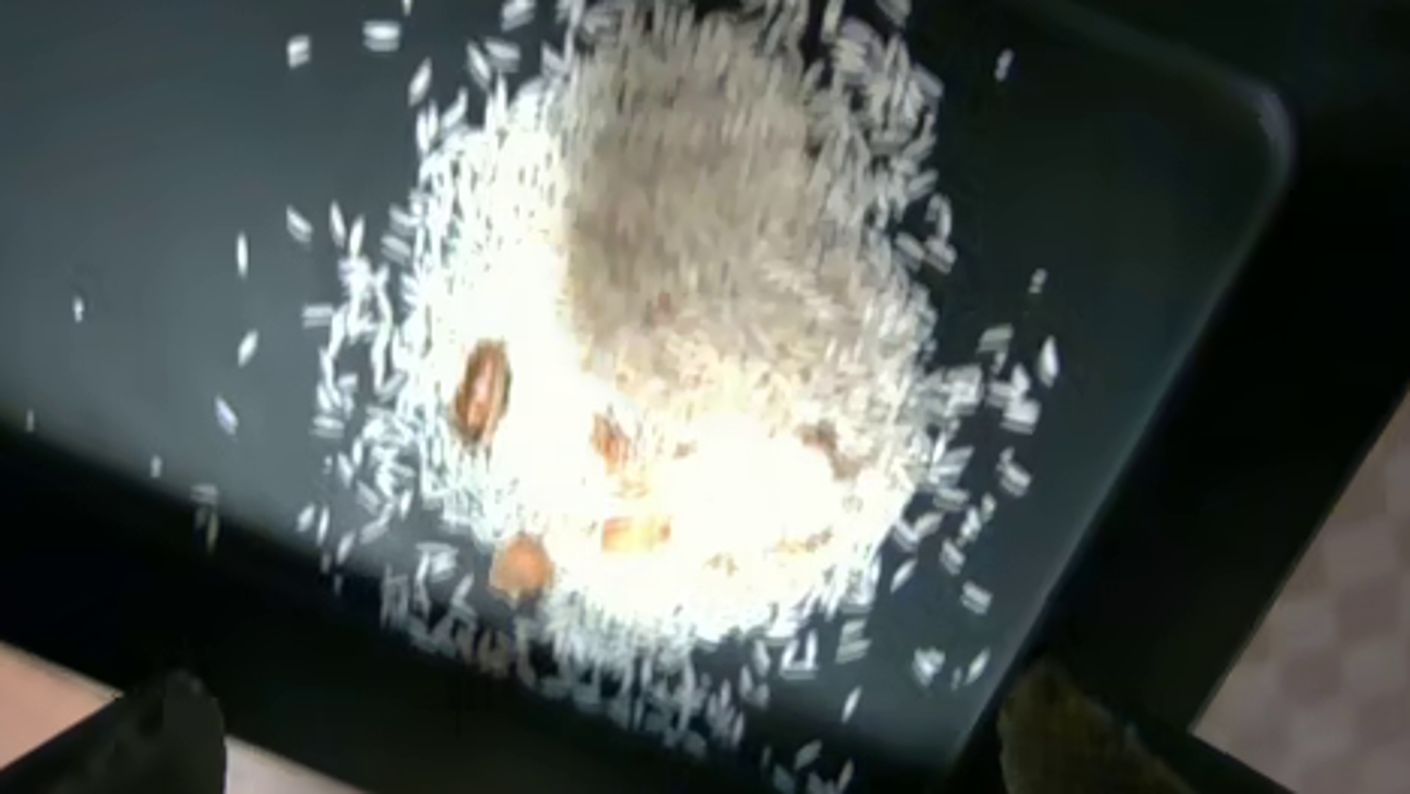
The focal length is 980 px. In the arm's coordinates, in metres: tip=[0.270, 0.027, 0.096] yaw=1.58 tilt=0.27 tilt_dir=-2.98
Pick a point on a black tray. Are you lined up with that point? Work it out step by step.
Black tray: at (28, 188)
Going straight down, the gripper lands at: (620, 452)
Gap right in the picture ≈ -0.121 m
Gap up in the picture ≈ 0.049 m
Picture right, in the arm's axes = (cos(yaw), sin(yaw)) = (cos(1.58), sin(1.58)) = (-0.009, 1.000)
Picture up, in the arm's axes = (-sin(yaw), cos(yaw)) = (-1.000, -0.009)
Move = gap right × picture right + gap up × picture up = -0.121 × (-0.009, 1.000) + 0.049 × (-1.000, -0.009) = (-0.048, -0.121) m
Target = tip + move = (0.270, 0.027) + (-0.048, -0.121) = (0.222, -0.094) m
Distance to move = √((-0.048)² + (-0.121)²) = 0.130 m
Lined up (within 0.02 m)? 0.130 ≥ 0.02, so no
